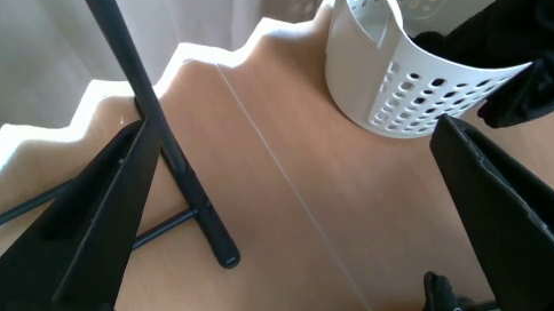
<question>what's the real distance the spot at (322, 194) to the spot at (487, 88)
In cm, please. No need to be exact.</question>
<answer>34 cm</answer>
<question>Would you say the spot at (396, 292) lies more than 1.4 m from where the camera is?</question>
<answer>no</answer>
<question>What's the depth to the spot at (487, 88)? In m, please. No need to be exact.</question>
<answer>0.57 m</answer>
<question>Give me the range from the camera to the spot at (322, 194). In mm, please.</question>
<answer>753 mm</answer>
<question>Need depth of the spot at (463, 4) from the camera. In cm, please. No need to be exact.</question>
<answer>79 cm</answer>
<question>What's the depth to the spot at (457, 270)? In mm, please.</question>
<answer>723 mm</answer>
